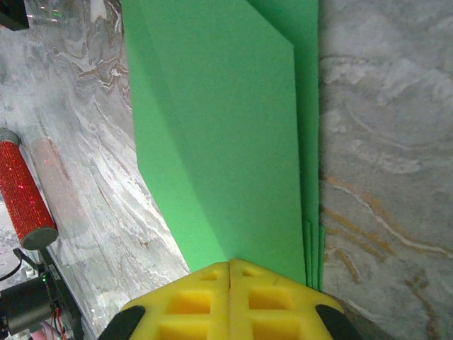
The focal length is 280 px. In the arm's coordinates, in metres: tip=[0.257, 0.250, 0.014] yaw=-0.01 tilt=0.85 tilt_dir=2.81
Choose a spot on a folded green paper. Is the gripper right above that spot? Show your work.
Folded green paper: at (220, 142)
Going straight down, the gripper lands at: (238, 270)
Gap right in the image ~ -0.003 m
Gap up in the image ~ 0.045 m
Image right, in the arm's axes = (cos(yaw), sin(yaw)) = (cos(-0.01), sin(-0.01)) = (1.000, -0.010)
Image up, in the arm's axes = (-sin(yaw), cos(yaw)) = (0.010, 1.000)
Move = gap right * image right + gap up * image up = -0.003 * (1.000, -0.010) + 0.045 * (0.010, 1.000) = (-0.003, 0.045) m
New position = tip + move = (0.257, 0.250) + (-0.003, 0.045) = (0.254, 0.295) m
Distance to move = sqrt((-0.003)**2 + 0.045**2) = 0.045 m
Lined up (within 0.02 m)? 0.045 >= 0.02, so no
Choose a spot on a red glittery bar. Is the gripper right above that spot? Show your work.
Red glittery bar: at (25, 192)
Going straight down, the gripper lands at: (238, 270)
Gap right in the image ~ -0.372 m
Gap up in the image ~ -0.041 m (as if seen from straight overhead; perspective puts the point's pixel above the landing spot)
Image right, in the arm's axes = (cos(yaw), sin(yaw)) = (cos(-0.01), sin(-0.01)) = (1.000, -0.010)
Image up, in the arm's axes = (-sin(yaw), cos(yaw)) = (0.010, 1.000)
Move = gap right * image right + gap up * image up = -0.372 * (1.000, -0.010) + (-0.041) * (0.010, 1.000) = (-0.372, -0.037) m
New position = tip + move = (0.257, 0.250) + (-0.372, -0.037) = (-0.115, 0.213) m
Distance to move = sqrt((-0.372)**2 + (-0.037)**2) = 0.374 m
Lined up (within 0.02 m)? 0.374 >= 0.02, so no
